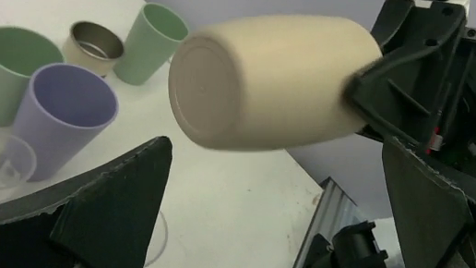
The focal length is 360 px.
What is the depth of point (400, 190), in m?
0.120
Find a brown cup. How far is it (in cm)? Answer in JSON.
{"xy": [94, 42], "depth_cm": 54.2}
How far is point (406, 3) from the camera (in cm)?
25.7
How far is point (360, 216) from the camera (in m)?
0.866
